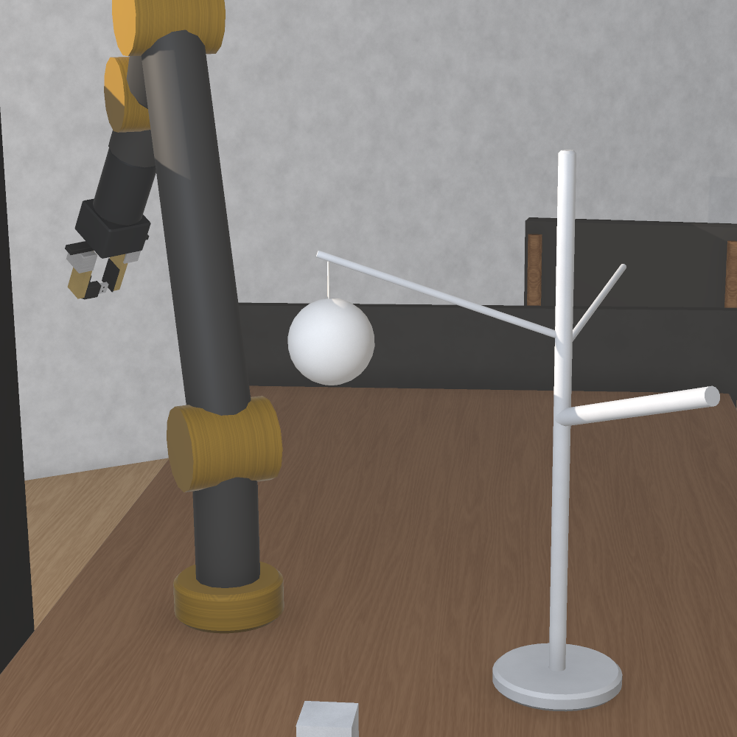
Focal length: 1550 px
Roughly how much farther back than the ball @ x=331, y=341 is the spot at x=197, y=482?
18 cm.
Tell me if the spot at x=147, y=211 is beyond 500 cm from the camera. Answer yes or no.
No.
Need the closer of the USB stick @ x=96, y=289 and the spot at x=214, y=525 to the camera.
The spot at x=214, y=525.
